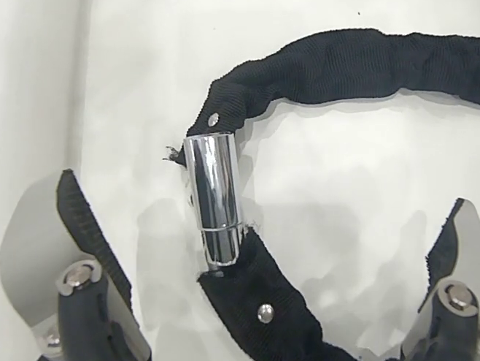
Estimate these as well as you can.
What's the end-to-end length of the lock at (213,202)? 49 millimeters.
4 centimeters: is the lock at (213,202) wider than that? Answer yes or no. No.
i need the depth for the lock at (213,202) 126 millimeters.
